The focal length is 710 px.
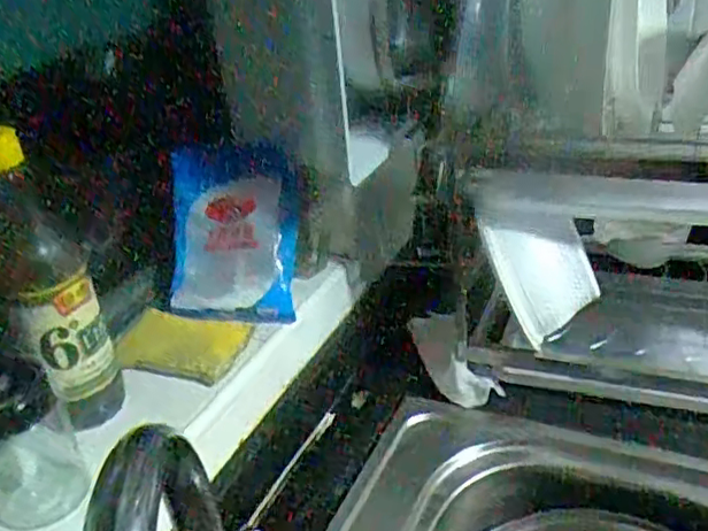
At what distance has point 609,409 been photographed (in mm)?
720

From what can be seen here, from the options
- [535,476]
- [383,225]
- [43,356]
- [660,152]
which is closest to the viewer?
[43,356]

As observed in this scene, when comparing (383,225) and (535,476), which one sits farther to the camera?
(383,225)

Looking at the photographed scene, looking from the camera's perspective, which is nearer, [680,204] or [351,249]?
[680,204]

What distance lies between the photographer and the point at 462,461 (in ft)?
2.26

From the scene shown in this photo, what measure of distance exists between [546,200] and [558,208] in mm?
15

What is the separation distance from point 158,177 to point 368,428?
0.34 meters

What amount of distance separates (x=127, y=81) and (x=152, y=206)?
125mm

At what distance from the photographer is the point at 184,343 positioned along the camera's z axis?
0.67 meters

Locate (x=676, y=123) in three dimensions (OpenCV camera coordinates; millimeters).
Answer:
(304, -134, 649)

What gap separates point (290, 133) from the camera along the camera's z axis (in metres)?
0.70

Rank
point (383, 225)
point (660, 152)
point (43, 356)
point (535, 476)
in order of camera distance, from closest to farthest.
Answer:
point (43, 356) < point (660, 152) < point (535, 476) < point (383, 225)

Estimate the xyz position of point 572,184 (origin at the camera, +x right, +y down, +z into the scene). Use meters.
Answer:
(0.195, -0.072, 0.618)

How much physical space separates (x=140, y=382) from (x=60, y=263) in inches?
5.88

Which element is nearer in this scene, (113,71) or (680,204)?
(680,204)

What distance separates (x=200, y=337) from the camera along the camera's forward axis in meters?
0.68

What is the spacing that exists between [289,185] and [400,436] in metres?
0.29

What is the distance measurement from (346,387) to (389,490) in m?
0.12

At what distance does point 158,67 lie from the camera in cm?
69.7

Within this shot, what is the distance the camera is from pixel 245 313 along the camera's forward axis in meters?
0.72

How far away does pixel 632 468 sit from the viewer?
0.66 meters

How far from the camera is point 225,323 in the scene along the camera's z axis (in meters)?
0.71

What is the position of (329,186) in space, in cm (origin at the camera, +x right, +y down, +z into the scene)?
(-2.5, -8.1, 73.5)
